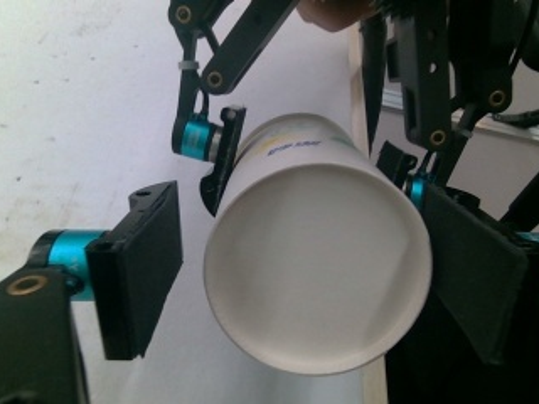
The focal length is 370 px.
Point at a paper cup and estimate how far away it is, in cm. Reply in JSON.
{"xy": [317, 256], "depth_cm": 7.8}
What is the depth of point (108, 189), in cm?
21.2
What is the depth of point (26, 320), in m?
0.06
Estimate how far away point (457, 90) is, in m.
0.13
